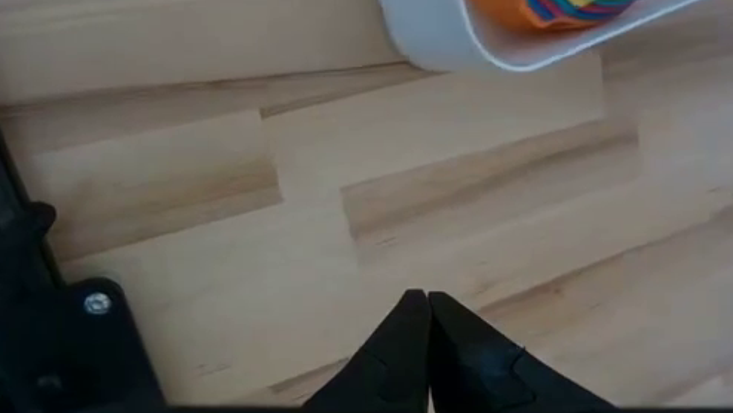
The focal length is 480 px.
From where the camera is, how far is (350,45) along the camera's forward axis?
0.240 metres

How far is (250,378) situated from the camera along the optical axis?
251mm

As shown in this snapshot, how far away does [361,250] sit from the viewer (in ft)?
0.850

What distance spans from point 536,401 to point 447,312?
0.033 m

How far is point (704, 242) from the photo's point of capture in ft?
1.124

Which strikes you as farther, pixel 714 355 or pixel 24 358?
pixel 714 355

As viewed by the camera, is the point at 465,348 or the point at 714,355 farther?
the point at 714,355

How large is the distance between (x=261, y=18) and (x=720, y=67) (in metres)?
0.303

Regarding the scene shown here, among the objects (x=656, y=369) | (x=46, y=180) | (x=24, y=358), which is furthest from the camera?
(x=656, y=369)

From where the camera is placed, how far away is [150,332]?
0.761ft

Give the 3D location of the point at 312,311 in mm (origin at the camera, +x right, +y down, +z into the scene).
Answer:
(-29, 56, 256)

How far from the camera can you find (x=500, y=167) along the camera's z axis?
0.277 metres

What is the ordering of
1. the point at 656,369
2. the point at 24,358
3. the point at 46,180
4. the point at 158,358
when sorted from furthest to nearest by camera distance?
the point at 656,369 → the point at 158,358 → the point at 46,180 → the point at 24,358

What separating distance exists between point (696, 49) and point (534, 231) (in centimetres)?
16.4

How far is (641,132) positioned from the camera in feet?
1.005

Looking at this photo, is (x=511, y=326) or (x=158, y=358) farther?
(x=511, y=326)

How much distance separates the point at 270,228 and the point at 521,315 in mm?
169

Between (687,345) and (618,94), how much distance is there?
211 mm

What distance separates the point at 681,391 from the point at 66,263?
16.99 inches

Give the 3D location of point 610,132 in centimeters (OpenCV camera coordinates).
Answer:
(15.4, -4.6, 29.8)

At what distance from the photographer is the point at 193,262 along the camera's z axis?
233 mm

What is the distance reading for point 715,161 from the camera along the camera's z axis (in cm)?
33.2

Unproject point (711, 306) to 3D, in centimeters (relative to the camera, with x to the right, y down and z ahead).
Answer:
(27.1, 7.8, 35.7)
